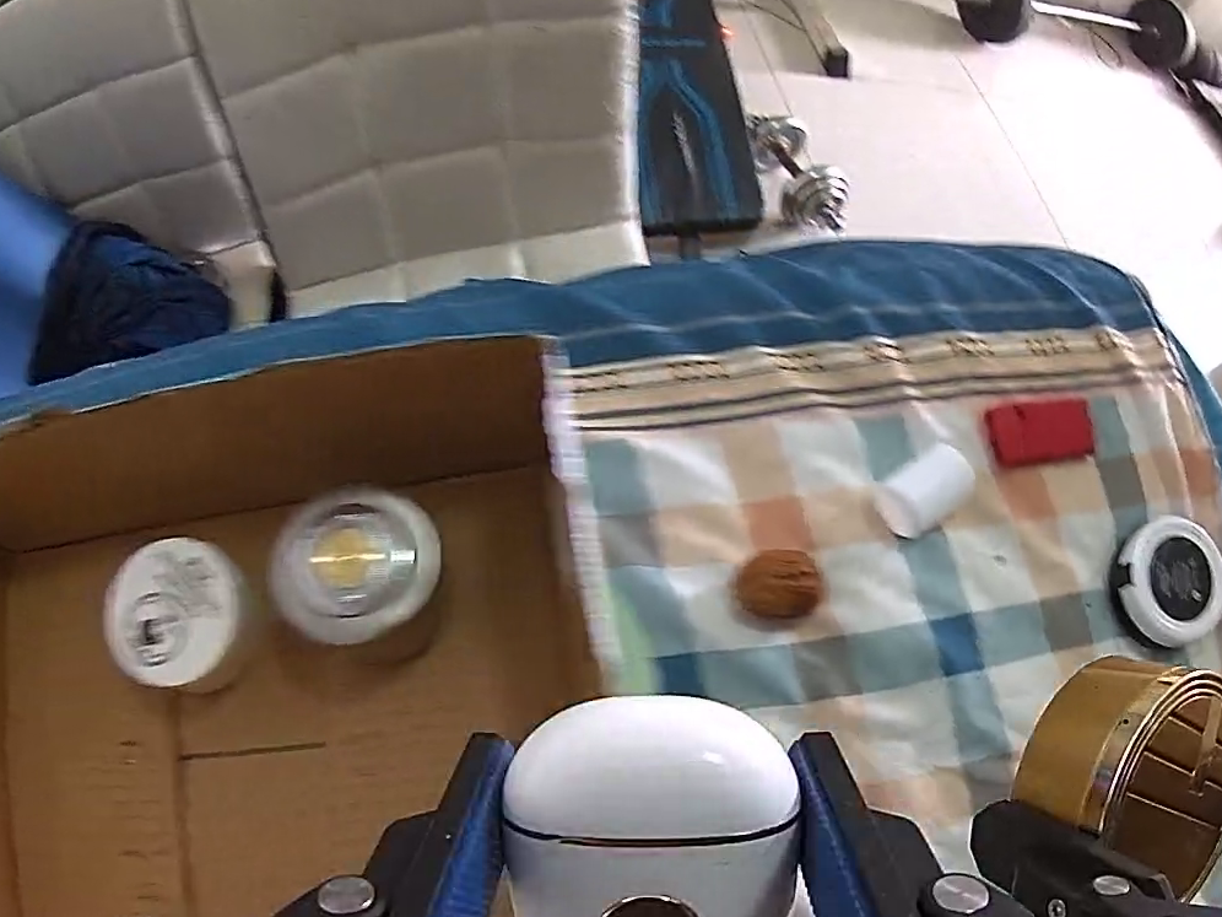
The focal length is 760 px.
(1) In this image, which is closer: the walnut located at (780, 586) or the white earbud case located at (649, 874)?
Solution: white earbud case
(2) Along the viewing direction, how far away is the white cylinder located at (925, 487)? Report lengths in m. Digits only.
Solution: 0.344
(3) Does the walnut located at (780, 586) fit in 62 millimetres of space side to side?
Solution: yes
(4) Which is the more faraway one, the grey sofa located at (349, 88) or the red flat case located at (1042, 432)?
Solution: grey sofa
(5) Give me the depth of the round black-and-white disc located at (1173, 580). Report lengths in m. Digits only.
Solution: 0.345
